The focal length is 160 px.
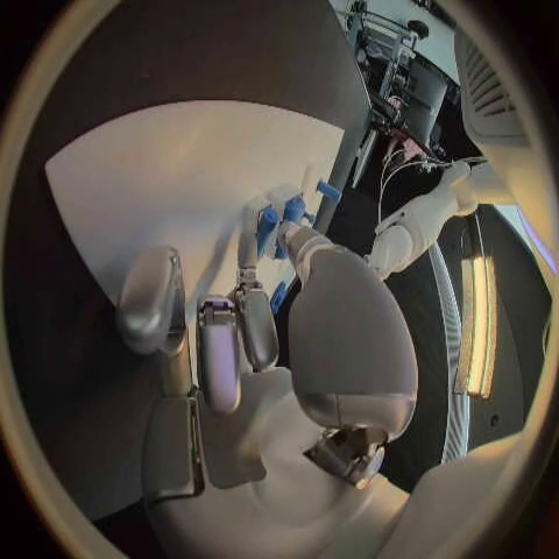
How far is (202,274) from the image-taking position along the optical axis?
0.12 meters

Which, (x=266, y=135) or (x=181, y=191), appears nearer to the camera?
(x=181, y=191)

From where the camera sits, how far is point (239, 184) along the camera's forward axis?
0.10m

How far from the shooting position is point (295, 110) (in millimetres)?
107

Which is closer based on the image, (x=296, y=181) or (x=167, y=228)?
(x=167, y=228)

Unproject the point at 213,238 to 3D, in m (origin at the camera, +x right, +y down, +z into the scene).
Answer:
(-0.045, -0.024, 0.110)

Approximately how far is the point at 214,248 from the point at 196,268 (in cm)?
1.9

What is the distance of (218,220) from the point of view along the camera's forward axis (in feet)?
0.35

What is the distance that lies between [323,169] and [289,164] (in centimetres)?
13.0

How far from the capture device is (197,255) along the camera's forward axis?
0.339ft

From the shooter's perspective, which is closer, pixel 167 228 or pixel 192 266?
pixel 167 228

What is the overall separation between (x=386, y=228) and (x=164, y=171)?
42.2 cm

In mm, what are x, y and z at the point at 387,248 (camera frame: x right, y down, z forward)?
(261, -57, 308)

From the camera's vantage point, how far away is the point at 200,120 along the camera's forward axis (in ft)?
0.19

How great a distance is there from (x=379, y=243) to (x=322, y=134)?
0.25 metres

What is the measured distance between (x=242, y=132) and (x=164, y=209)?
0.06 m

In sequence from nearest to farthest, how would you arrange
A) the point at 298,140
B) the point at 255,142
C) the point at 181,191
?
the point at 181,191
the point at 255,142
the point at 298,140

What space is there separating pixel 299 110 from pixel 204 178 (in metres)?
0.11

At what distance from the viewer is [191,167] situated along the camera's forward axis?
0.07 m

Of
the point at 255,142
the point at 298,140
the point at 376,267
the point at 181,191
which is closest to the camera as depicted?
the point at 181,191

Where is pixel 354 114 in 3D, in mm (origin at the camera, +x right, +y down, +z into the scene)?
(187, -309, 262)

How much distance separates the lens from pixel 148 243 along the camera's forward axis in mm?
66

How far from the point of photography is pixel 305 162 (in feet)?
0.58
